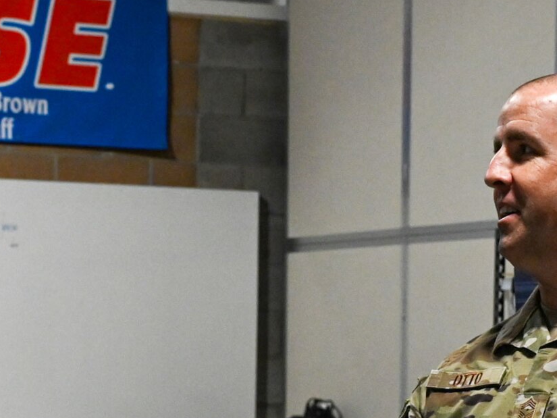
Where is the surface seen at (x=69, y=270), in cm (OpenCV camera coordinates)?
(-94, 27, 643)

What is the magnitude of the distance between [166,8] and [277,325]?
1601 mm

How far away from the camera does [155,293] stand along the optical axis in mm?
6578

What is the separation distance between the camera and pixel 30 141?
6.53m

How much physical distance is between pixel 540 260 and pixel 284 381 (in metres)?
4.98

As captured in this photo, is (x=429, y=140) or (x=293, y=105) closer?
(x=429, y=140)

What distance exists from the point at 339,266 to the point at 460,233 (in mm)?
961

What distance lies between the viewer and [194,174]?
6.88 m

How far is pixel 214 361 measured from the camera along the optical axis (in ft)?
22.0

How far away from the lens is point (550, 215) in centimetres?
201

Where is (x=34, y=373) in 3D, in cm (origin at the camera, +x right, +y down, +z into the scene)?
(-108, 73, 633)

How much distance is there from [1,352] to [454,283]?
203 centimetres

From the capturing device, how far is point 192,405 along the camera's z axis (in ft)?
21.8

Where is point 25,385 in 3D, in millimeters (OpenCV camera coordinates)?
(-1118, 780, 6313)

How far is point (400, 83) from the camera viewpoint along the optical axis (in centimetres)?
615

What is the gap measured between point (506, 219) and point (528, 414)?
28 centimetres

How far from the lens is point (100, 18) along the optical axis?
6.72 meters

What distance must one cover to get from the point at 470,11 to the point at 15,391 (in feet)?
8.30

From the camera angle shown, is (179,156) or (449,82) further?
(179,156)

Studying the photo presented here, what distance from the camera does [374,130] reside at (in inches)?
248
